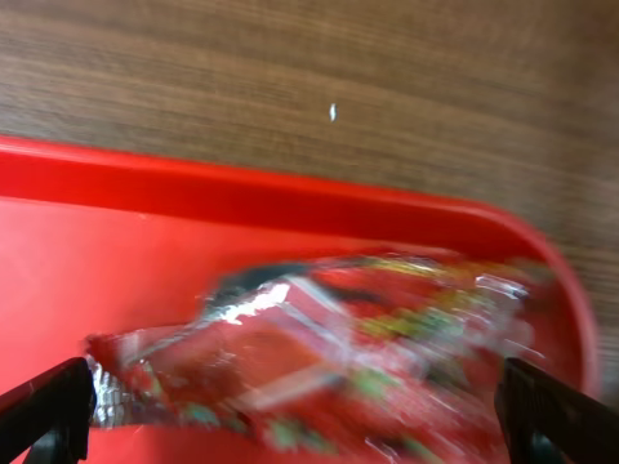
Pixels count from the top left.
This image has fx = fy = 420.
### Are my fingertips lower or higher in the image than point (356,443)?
In the image, the fingertips appear higher than point (356,443).

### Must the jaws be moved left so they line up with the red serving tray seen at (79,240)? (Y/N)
Y.

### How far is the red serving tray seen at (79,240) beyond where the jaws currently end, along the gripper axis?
Still 3.6 centimetres.

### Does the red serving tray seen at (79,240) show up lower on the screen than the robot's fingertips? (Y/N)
N.

